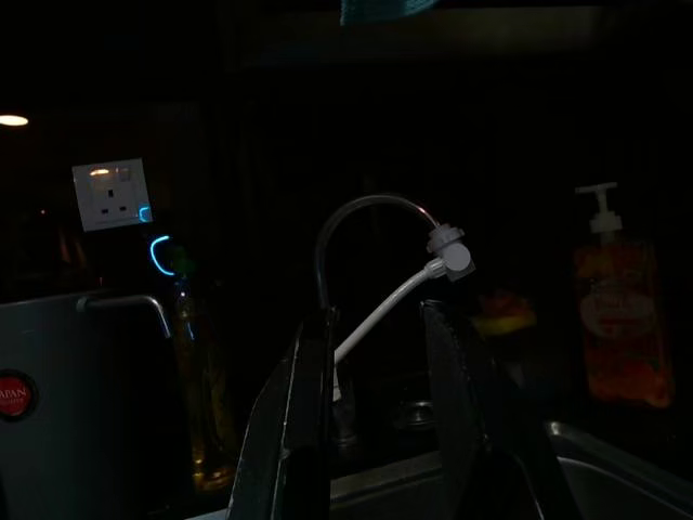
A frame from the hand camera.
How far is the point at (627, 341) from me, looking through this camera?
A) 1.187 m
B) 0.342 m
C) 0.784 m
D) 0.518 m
D
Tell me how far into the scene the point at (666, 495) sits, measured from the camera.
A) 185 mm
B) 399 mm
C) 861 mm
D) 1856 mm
B
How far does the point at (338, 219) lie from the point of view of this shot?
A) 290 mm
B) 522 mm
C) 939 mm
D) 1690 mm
B
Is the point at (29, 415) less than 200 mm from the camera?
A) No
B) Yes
A
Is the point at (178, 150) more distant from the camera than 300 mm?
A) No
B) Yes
B
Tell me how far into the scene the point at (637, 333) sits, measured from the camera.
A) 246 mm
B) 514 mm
B
